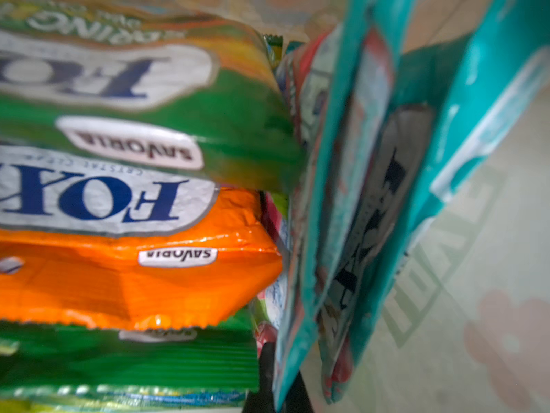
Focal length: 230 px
**I'd like to know the distance between the orange packet at pixel x=137, y=279 and the teal packet at pixel x=295, y=343. Measure in millimeters.**
Roughly 65 mm.

**Let me check the distance from the green packet at pixel x=207, y=107 to the spot at pixel x=298, y=393. Measure in millimeters.**
Roughly 80 mm.

**Find the depth of the green packet at pixel x=207, y=107. Measure in millimeters.**
Roughly 67 mm.

**Roughly how far is the spot at pixel x=22, y=165 from the spot at pixel x=224, y=56 in the actual scene? Measure in millimeters.**
Roughly 73 mm.

**What is the true 3D distance from the spot at pixel x=157, y=242 to the spot at pixel x=55, y=88? Measure in millimeters.**
Roughly 52 mm.

